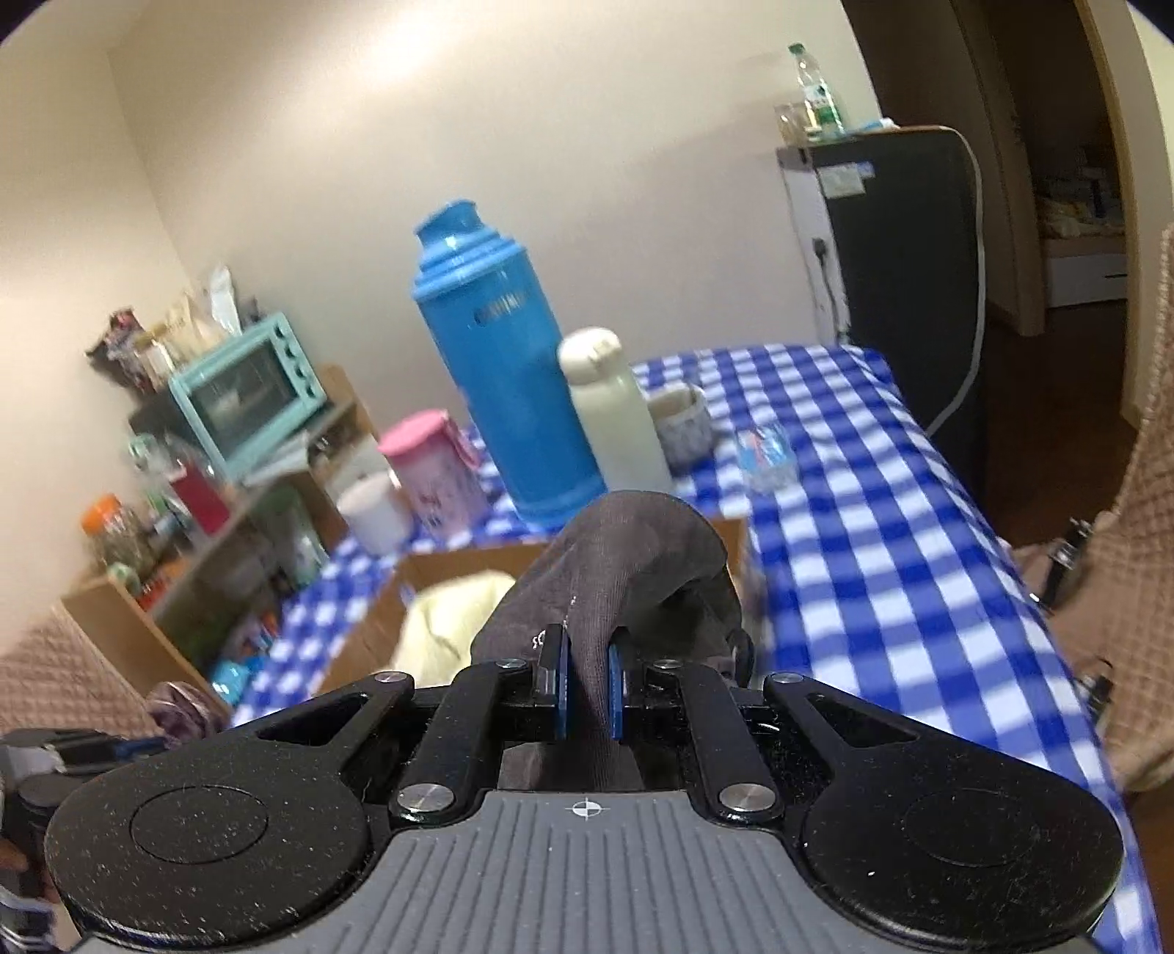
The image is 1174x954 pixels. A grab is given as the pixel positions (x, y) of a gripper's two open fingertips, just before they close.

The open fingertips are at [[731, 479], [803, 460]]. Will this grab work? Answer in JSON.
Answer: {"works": true}

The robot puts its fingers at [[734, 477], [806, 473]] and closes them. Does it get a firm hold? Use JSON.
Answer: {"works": true}

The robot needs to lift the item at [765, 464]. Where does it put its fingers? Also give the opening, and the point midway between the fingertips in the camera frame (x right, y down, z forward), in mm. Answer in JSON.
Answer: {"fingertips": [[732, 476], [801, 457]], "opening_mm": 75, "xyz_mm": [184, -42, 536]}

